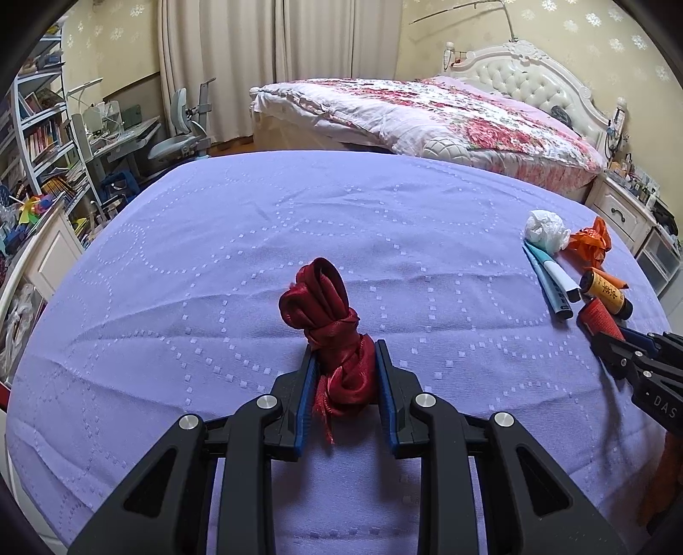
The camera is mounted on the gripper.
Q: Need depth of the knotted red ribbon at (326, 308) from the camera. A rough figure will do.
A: 0.11 m.
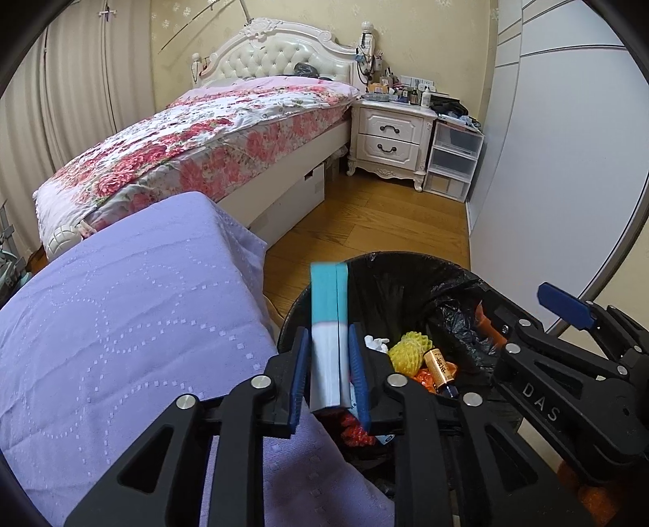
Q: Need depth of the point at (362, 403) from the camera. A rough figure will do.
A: 0.07 m.
